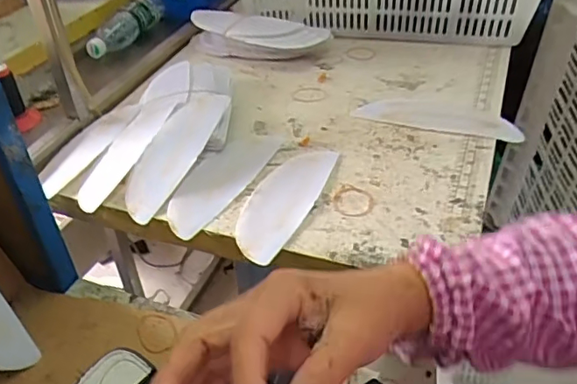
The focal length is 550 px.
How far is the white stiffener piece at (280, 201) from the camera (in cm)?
62.6
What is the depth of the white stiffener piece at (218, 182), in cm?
67.4
